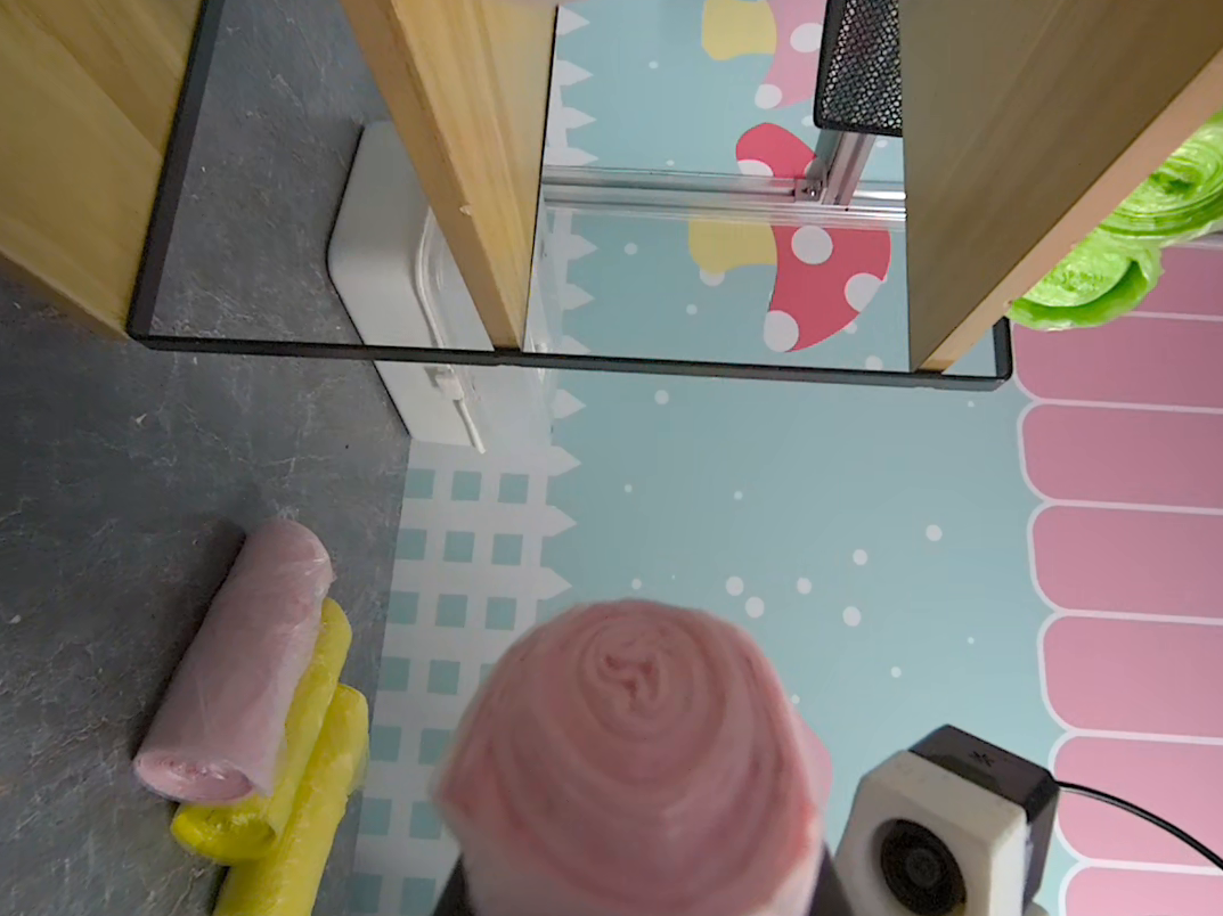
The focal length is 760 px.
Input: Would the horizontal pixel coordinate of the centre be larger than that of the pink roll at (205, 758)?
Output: yes
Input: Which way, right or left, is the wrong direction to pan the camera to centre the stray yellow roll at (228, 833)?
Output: right
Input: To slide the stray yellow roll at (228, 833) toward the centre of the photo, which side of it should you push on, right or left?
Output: left
